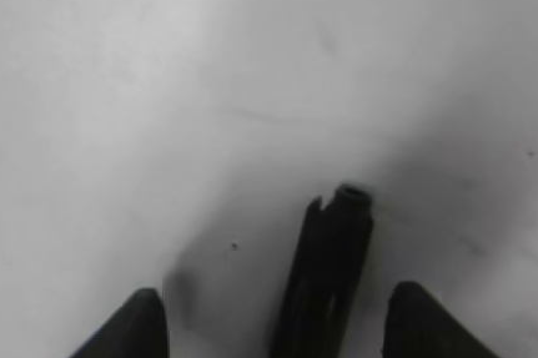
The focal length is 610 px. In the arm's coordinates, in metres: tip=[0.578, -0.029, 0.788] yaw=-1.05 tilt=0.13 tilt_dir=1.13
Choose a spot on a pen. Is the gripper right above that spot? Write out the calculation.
Pen: pixel (312, 356)
Spot straight below the gripper: (277, 337)
Offset right in the picture ≈ 0.007 m
Offset up in the picture ≈ -0.002 m
Picture right, in the arm's axes = (cos(yaw), sin(yaw)) = (cos(-1.05), sin(-1.05)) = (0.498, -0.867)
Picture up, in the arm's axes = (-sin(yaw), cos(yaw)) = (0.867, 0.498)
Move = offset right · picture right + offset up · picture up = 0.007 · (0.498, -0.867) + (-0.002) · (0.867, 0.498) = (0.002, -0.007) m
Goal = tip + move = (0.578, -0.029) + (0.002, -0.007) = (0.580, -0.036) m
Length of the move = √(0.002² + (-0.007)²) = 0.007 m
Lined up (within 0.02 m)? 0.007 < 0.02, so yes
